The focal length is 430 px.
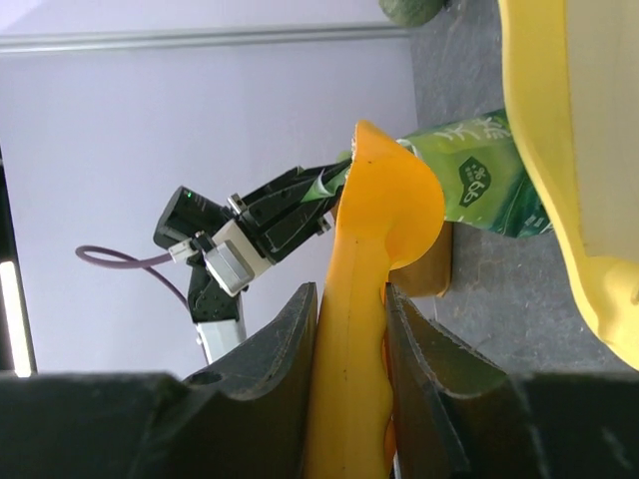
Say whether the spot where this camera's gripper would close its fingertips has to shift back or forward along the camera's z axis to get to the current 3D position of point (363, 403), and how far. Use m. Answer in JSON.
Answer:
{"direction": "back", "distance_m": 0.045}

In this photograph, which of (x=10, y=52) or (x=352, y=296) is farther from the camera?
(x=10, y=52)

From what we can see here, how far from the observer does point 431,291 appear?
0.858 metres

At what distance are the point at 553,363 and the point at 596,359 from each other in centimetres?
8.9

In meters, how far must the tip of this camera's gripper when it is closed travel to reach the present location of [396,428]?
0.060

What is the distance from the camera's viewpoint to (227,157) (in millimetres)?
1021

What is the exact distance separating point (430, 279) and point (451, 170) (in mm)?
551

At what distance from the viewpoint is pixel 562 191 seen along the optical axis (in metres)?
0.316

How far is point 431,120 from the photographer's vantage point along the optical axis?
884 millimetres

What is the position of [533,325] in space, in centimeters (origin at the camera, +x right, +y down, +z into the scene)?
(29.7, 12.0, 57.0)

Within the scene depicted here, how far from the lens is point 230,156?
1.022 m

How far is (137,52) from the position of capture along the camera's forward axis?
38.98 inches

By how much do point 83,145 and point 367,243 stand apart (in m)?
1.018

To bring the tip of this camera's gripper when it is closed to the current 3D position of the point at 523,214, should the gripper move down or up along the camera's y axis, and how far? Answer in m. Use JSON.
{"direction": "up", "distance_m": 0.040}

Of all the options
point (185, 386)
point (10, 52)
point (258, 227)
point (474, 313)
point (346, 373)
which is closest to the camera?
point (185, 386)

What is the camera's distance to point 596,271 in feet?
0.998

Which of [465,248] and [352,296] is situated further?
[465,248]

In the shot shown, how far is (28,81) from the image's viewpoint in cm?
97.8

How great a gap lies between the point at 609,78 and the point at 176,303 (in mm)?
946

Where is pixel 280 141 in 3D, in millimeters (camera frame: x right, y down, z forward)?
(-90, -232, 1028)

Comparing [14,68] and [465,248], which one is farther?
[14,68]

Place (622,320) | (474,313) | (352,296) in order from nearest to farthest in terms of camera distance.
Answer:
(352,296), (622,320), (474,313)

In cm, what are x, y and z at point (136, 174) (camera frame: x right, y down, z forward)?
(-41.0, -14.8, 100.8)

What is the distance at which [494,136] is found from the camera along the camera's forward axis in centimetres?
33.4

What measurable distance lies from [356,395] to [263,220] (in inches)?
13.09

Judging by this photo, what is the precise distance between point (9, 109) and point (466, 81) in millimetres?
953

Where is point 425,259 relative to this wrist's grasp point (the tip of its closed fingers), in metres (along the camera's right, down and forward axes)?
(0.195, 0.022, 0.668)
